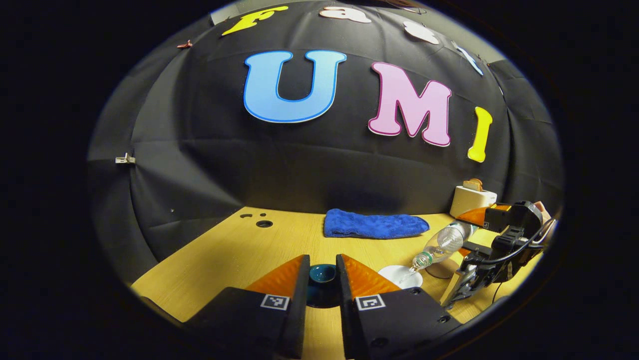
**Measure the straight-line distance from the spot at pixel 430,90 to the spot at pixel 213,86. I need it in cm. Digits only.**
77.5

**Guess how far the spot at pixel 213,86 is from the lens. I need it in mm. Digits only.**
354

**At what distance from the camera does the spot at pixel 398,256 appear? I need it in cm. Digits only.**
33.5

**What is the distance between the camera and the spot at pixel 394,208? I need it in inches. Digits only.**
23.4

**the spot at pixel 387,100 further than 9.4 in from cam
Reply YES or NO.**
YES.

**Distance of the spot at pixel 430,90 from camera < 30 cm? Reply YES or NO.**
NO.

